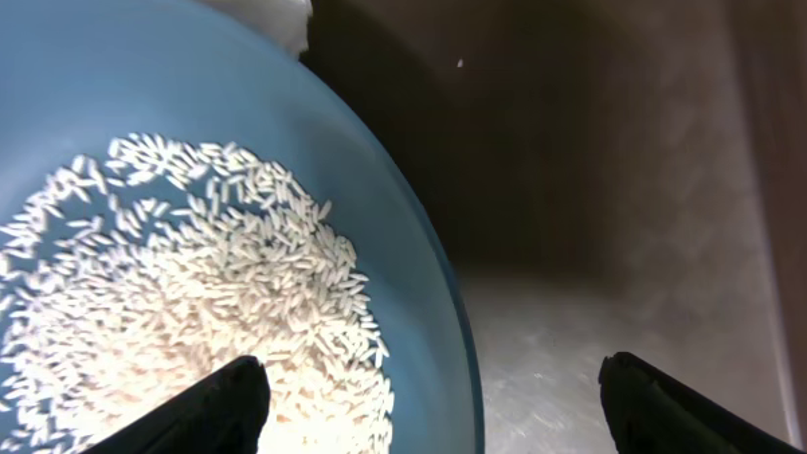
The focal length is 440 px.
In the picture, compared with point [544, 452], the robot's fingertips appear higher.
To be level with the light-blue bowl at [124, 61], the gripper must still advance 6.1 cm.
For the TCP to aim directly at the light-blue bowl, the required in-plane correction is 8.7 cm left and 6.0 cm up.
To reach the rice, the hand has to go left.
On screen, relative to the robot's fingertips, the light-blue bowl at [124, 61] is higher.
